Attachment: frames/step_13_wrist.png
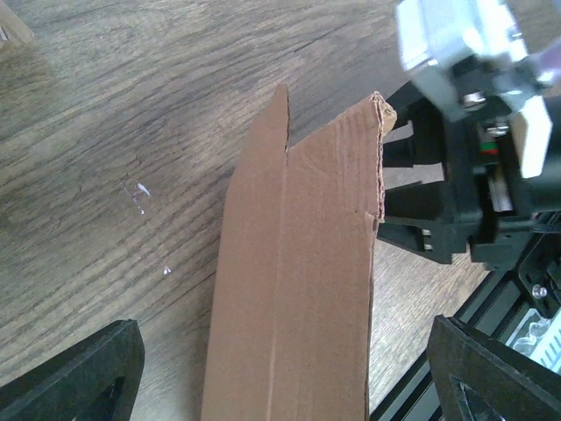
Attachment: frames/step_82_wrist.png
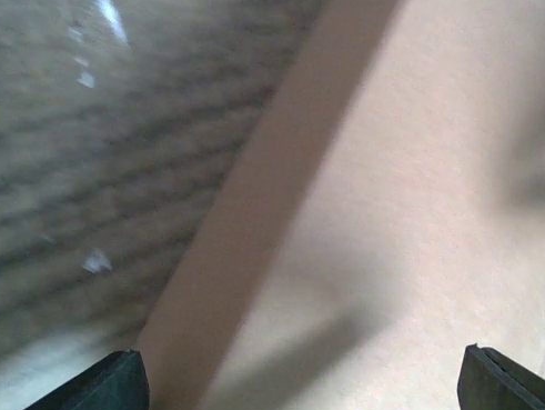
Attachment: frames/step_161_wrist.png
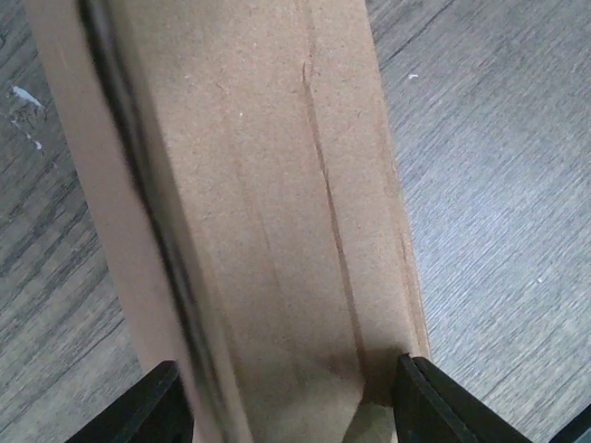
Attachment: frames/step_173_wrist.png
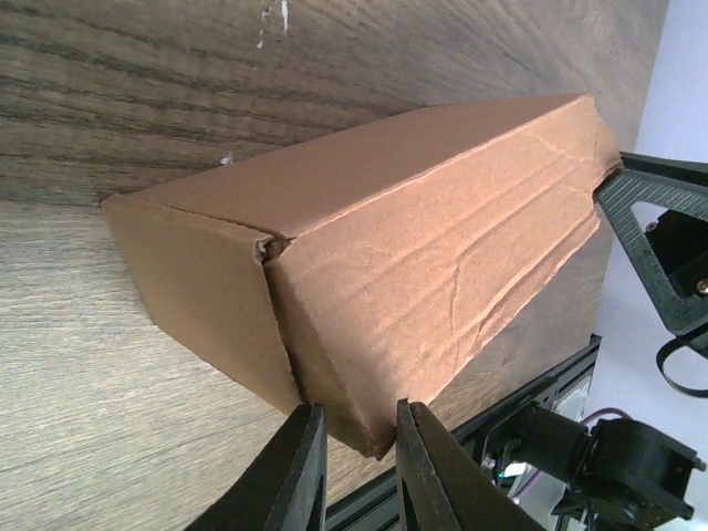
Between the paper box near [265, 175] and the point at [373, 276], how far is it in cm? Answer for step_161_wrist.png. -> 3 centimetres.
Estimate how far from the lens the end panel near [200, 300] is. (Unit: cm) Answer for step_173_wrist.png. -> 12 centimetres.
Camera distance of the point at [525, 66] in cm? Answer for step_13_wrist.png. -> 10 centimetres.
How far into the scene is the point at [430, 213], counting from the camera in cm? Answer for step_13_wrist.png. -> 15 centimetres.
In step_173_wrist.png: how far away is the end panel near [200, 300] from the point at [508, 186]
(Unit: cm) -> 10 centimetres.
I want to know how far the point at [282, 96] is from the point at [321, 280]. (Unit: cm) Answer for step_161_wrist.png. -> 4 centimetres.
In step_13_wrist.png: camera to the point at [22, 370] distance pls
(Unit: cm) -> 21 centimetres.
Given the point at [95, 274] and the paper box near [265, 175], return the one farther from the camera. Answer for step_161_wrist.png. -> The point at [95, 274].
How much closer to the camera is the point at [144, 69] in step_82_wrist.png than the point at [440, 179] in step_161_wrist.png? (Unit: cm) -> 5 centimetres.
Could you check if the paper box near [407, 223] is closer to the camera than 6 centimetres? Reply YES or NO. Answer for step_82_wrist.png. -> NO.
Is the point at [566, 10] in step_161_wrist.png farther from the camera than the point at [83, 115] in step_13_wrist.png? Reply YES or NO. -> NO.
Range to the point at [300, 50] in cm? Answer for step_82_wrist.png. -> 15 centimetres.
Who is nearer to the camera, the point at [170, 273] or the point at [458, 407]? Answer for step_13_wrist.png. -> The point at [458, 407].
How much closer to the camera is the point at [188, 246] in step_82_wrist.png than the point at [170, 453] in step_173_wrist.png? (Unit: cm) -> 5 centimetres.
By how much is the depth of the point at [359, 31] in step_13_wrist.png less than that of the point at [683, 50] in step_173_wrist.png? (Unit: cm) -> 25 centimetres.
